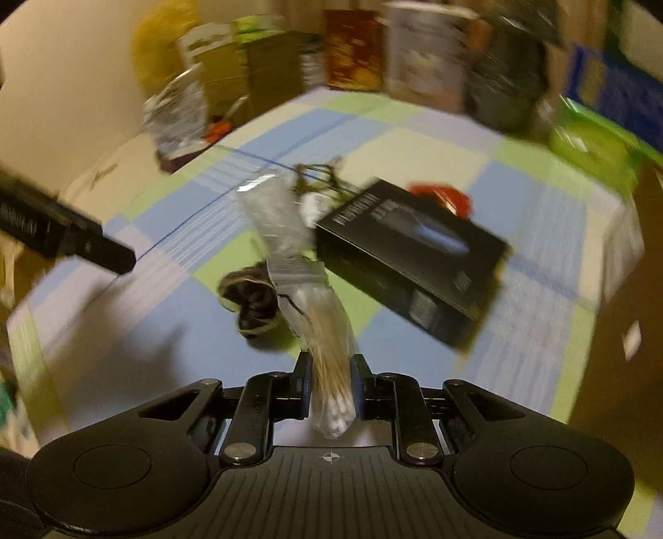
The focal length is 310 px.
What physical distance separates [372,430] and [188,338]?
14.1 cm

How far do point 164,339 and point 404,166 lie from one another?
0.976ft

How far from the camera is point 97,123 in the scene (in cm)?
103.0

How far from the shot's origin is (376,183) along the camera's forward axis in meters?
0.239

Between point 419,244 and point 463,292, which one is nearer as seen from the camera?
point 463,292

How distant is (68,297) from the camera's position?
239 millimetres

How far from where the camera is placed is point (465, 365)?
183 millimetres

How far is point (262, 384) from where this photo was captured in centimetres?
8.6

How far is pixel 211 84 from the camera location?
931mm

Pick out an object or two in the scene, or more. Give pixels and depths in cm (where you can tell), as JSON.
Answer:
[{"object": "counter", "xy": [166, 332], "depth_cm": 21.1}, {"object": "black box", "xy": [410, 253], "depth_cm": 18.9}, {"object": "small red packet", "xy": [444, 197]}, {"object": "dark purple scrunchie", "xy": [249, 299], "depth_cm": 17.9}]

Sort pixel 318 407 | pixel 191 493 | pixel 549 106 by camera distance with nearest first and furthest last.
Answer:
pixel 191 493
pixel 318 407
pixel 549 106

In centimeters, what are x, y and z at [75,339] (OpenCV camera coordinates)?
(-23.1, 4.7, 20.9)

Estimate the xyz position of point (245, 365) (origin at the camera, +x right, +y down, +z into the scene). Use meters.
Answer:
(-0.055, 0.050, 0.192)

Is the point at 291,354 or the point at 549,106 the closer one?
the point at 291,354

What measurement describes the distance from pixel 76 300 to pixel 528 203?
48.6 centimetres

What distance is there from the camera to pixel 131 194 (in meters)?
0.868

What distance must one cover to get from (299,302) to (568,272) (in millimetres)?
245

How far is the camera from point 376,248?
0.634 ft
